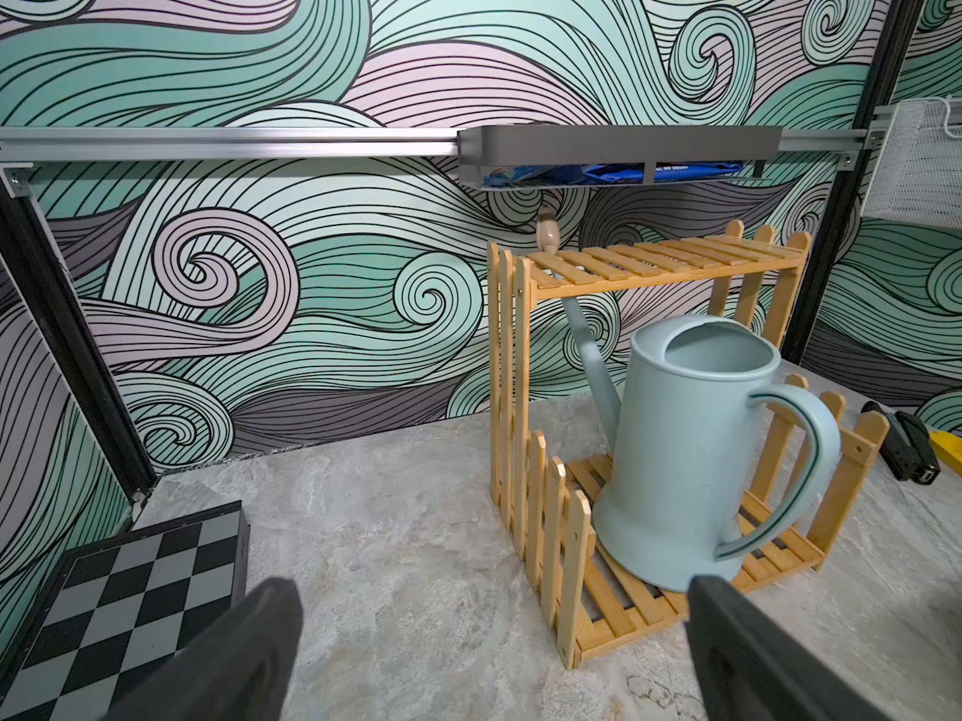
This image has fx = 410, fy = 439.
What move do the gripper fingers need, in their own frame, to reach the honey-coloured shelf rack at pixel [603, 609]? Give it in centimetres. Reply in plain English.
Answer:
About 10.2 cm to the right, 25.8 cm down and 17.0 cm forward.
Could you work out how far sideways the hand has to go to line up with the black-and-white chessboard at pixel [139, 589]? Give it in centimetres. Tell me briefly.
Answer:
31.5 cm to the left.
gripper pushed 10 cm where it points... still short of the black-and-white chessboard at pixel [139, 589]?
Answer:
Yep
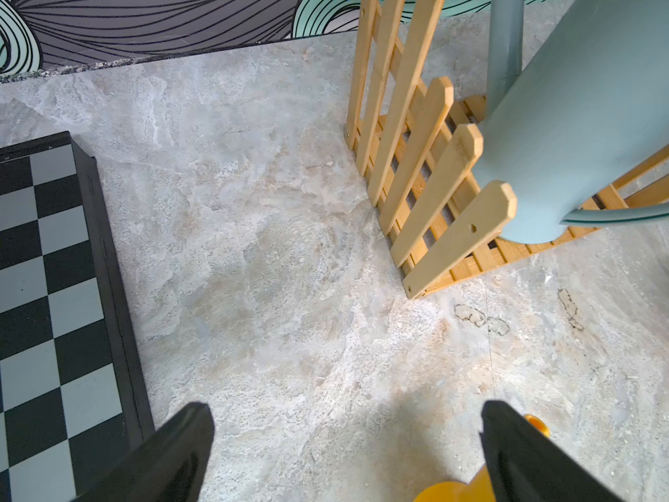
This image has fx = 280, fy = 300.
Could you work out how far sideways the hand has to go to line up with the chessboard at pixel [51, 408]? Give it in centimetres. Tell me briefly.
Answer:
21.2 cm to the left.
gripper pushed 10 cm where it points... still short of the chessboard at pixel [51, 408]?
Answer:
Nope
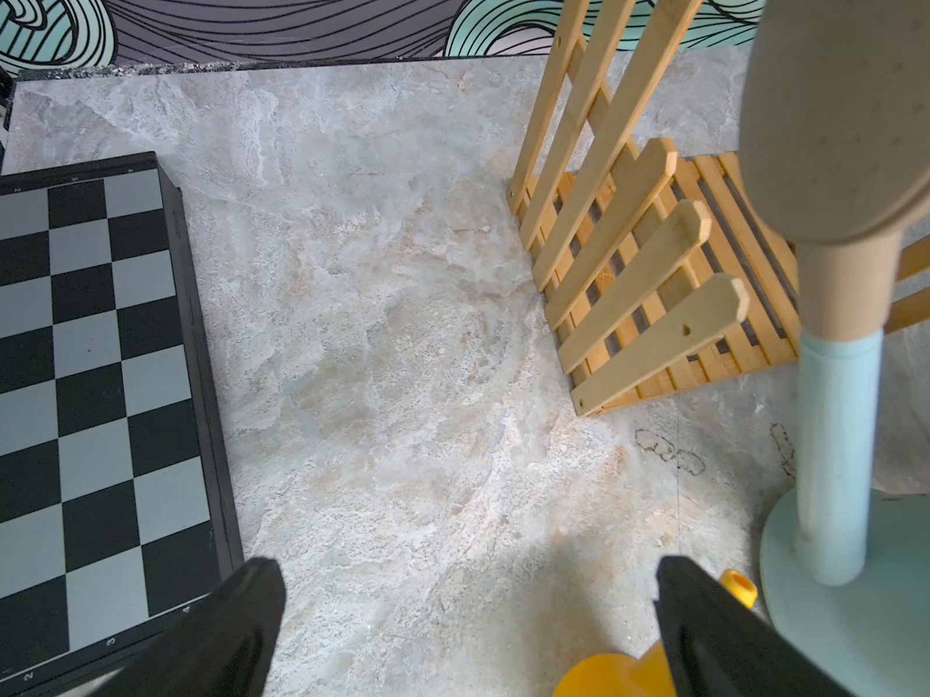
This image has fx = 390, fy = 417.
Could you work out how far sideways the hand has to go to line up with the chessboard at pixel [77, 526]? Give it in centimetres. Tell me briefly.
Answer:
21.4 cm to the left.
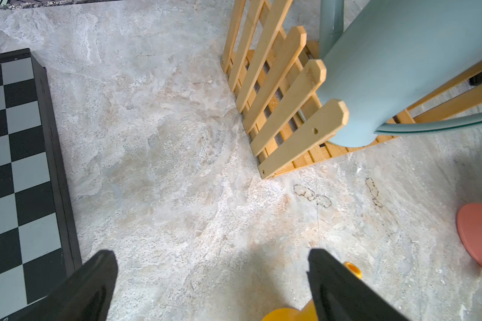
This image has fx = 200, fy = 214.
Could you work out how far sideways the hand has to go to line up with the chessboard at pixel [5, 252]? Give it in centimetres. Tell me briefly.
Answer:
20.7 cm to the left.
